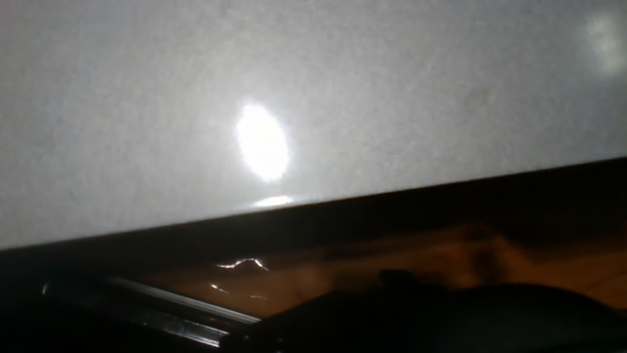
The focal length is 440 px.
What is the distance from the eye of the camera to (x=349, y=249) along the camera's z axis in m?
0.369

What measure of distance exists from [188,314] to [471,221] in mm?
241

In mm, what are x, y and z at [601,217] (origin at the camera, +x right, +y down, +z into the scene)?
(240, 33, 380)

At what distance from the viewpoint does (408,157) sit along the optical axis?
104 mm

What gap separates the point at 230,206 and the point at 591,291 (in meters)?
0.380

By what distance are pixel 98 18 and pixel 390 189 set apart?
7.7 cm

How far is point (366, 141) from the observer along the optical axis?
10.3 centimetres

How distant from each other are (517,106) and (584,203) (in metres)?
0.331

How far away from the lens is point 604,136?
4.14 inches

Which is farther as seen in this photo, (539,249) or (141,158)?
(539,249)

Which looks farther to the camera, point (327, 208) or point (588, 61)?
point (327, 208)

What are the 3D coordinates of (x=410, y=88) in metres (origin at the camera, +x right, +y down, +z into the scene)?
(0.021, -0.021, 0.104)

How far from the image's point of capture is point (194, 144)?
0.332 ft

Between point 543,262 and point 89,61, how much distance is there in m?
0.378

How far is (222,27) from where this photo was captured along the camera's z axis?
0.102 m

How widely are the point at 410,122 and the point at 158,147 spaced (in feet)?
0.192

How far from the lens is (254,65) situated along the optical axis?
0.102 meters

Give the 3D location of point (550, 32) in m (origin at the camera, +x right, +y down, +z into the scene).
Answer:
(0.055, -0.035, 0.106)

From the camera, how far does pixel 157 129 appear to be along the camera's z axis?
0.331ft

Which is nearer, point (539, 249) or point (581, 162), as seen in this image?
point (581, 162)

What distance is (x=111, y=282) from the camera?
1.140 feet
